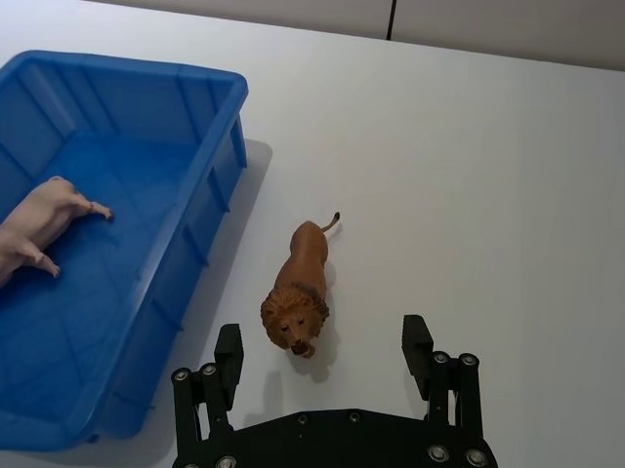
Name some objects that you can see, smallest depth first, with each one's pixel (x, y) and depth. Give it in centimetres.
1. brown lion figurine: [294, 313]; 17.8 cm
2. blue plastic bin: [84, 352]; 22.9 cm
3. pink pig figurine: [49, 210]; 25.7 cm

